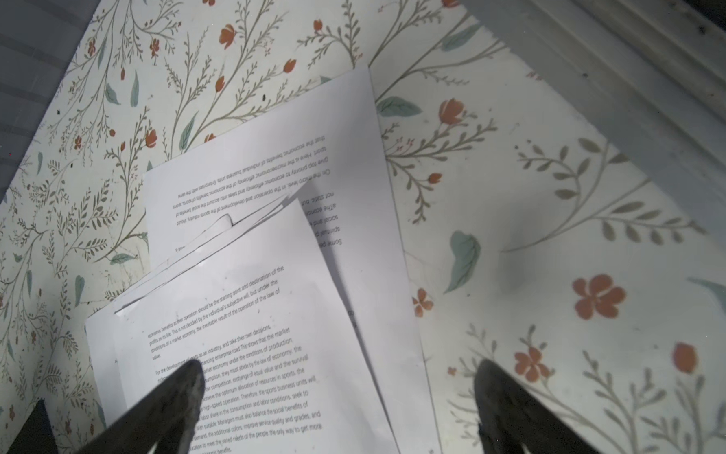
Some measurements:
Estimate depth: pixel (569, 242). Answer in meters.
0.119 metres
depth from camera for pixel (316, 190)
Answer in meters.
0.160 metres
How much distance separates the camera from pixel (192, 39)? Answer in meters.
0.201 metres
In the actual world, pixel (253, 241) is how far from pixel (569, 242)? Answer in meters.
0.164 metres
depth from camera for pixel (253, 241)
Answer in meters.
0.173 metres
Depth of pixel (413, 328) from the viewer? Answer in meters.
0.140 metres
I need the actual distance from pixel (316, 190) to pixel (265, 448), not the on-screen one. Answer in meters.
0.153 metres
